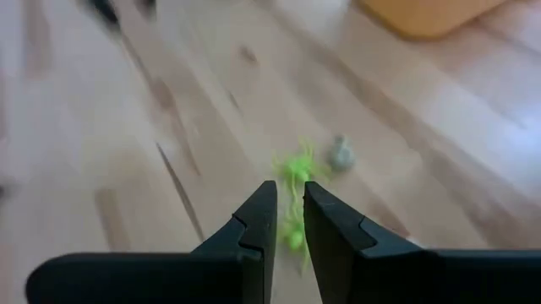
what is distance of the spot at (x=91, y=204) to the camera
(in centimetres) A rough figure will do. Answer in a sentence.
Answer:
The spot at (x=91, y=204) sits about 15 cm away.
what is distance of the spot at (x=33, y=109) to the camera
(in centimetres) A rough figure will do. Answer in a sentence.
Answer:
The spot at (x=33, y=109) sits about 20 cm away.
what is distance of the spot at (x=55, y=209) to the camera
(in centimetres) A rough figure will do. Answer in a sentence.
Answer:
The spot at (x=55, y=209) sits about 16 cm away.
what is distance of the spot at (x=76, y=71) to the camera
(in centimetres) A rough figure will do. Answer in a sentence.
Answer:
The spot at (x=76, y=71) sits about 21 cm away.
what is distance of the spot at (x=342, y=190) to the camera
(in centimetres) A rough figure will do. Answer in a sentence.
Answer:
The spot at (x=342, y=190) sits about 14 cm away.
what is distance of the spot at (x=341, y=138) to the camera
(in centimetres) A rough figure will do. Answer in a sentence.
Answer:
The spot at (x=341, y=138) sits about 15 cm away.
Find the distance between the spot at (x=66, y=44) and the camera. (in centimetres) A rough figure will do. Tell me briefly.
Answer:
Maybe 23 cm.
